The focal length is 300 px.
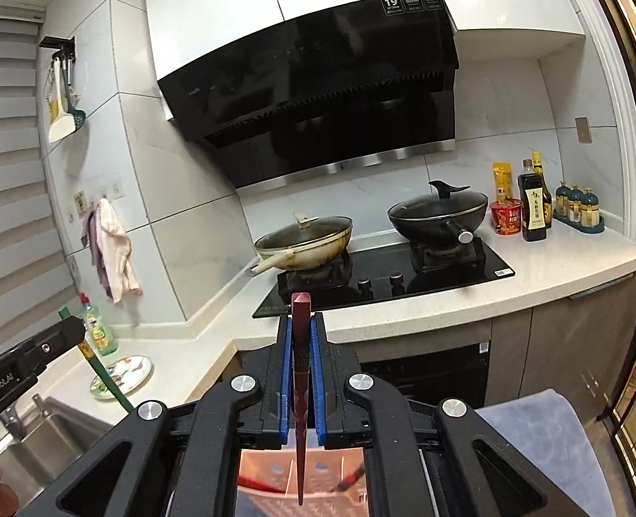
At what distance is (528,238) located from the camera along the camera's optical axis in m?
0.831

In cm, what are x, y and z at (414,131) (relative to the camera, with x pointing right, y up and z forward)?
(34.4, 44.3, 95.9)

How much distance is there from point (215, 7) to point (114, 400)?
1.142 meters

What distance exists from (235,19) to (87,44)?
0.508 meters

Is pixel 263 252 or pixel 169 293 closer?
pixel 169 293

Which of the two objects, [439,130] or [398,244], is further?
[398,244]

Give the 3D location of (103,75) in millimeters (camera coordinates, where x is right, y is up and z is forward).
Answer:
(-627, 539, 592)

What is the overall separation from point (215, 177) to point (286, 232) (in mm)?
406

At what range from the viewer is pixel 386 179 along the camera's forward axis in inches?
44.49

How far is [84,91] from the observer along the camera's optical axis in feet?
2.020

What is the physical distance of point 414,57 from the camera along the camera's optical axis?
66.2 centimetres

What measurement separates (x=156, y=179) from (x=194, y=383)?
0.572 meters

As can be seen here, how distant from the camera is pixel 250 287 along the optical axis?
3.684 ft

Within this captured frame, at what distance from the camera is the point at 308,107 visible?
88.0 cm

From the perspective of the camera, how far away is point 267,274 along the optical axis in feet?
4.038

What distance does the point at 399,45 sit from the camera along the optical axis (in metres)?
0.645

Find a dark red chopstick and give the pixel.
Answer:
(301,409)

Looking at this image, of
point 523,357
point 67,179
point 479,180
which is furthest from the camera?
point 479,180
